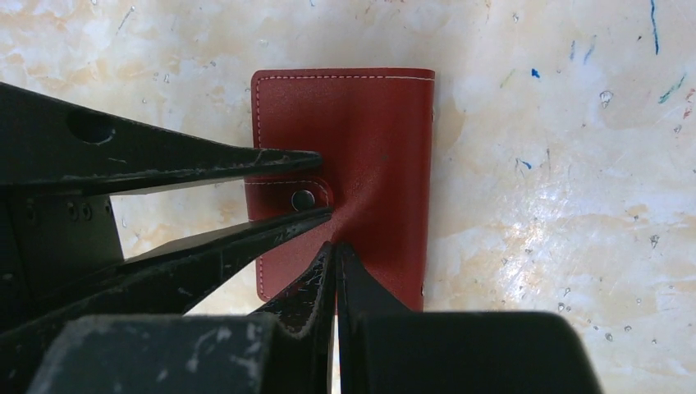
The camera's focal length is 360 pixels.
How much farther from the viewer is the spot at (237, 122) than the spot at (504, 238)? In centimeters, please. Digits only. 2.4
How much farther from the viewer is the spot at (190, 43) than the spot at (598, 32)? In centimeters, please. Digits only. 4.6
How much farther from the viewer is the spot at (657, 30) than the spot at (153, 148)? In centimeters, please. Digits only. 3.2
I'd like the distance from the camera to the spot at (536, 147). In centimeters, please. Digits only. 13.7
